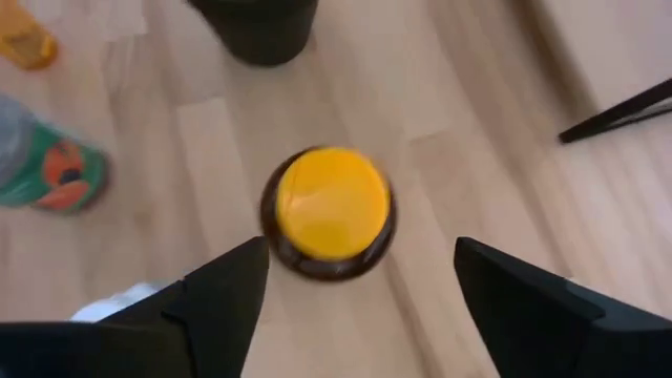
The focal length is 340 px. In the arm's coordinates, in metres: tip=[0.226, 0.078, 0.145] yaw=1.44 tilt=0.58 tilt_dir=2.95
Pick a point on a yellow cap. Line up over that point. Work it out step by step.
Yellow cap: at (331, 210)
Spot straight below the gripper: (356, 252)
Gap right in the picture ≈ -0.010 m
Gap up in the picture ≈ 0.017 m
Picture right, in the arm's axes = (cos(yaw), sin(yaw)) = (cos(1.44), sin(1.44)) = (0.130, 0.991)
Picture up, in the arm's axes = (-sin(yaw), cos(yaw)) = (-0.991, 0.130)
Move = gap right × picture right + gap up × picture up = -0.010 × (0.130, 0.991) + 0.017 × (-0.991, 0.130) = (-0.018, -0.008) m
Goal = tip + move = (0.226, 0.078) + (-0.018, -0.008) = (0.208, 0.070) m
Length of the move = √((-0.018)² + (-0.008)²) = 0.01970 m
Already lined up (within 0.02 m)? 0.01970 < 0.02, so yes
